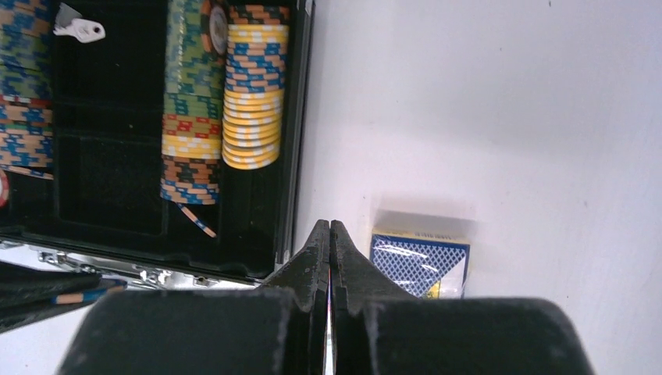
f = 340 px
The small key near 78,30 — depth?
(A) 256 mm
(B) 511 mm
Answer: (A)
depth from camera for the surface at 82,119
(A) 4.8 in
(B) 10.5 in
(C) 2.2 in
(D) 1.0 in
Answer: (B)
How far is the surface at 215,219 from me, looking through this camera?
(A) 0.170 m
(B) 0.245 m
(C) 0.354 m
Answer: (B)
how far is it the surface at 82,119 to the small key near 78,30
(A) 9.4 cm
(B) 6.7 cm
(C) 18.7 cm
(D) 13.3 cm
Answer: (B)
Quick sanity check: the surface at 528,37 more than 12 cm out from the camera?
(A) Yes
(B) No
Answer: (A)
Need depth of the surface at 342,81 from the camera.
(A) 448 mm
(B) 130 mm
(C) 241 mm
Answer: (C)
